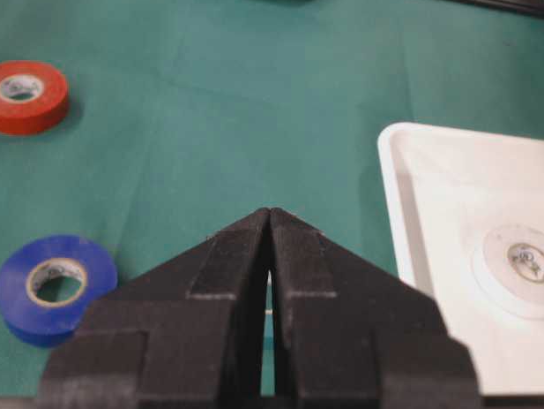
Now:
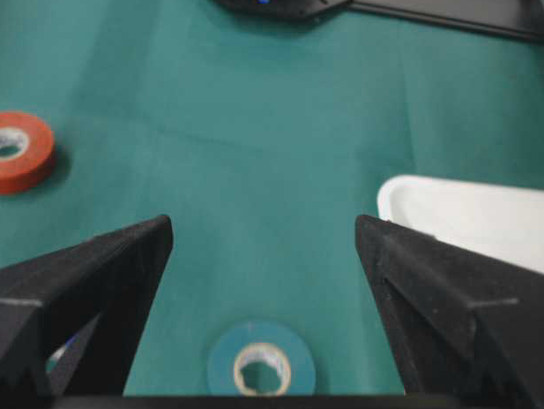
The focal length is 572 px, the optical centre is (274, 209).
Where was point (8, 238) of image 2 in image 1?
[24, 172]
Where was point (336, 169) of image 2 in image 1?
[337, 120]
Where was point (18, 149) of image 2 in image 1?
[32, 95]
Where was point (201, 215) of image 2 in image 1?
[208, 158]
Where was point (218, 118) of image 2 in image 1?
[224, 74]
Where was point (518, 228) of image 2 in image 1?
[513, 174]
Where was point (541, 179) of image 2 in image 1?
[536, 135]
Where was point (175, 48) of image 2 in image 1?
[182, 11]
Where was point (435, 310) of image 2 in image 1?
on the gripper
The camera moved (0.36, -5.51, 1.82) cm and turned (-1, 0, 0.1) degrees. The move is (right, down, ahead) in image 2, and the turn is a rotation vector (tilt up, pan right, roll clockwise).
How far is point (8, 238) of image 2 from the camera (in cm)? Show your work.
Same point in image 1: (24, 172)
Lens distortion: small
With the camera's turn undone = (24, 172) rotated by (1, 0, -0.1) degrees = (24, 162)
Disparity in y = 162 - 238 = -76 px
Pixels from centre = 162 - 209 = -47 px
Depth = (focal length × move down - pixels from centre × move ahead) / disparity = (572 × (-5.51) - (-47) × 1.82) / (-76) = (-3151.72 - (-85.54)) / (-76) = -3066.18 / (-76) = 40.3 cm
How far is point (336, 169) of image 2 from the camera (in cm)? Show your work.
Same point in image 1: (337, 120)
Lens distortion: small
With the camera's turn undone = (337, 120) rotated by (1, 0, -0.1) degrees = (337, 110)
Disparity in y = 110 - 169 = -59 px
Pixels from centre = 110 - 209 = -99 px
Depth = (focal length × move down - pixels from centre × move ahead) / disparity = (572 × (-5.51) - (-99) × 1.82) / (-59) = (-3151.72 - (-180.18)) / (-59) = -2971.54 / (-59) = 50.4 cm
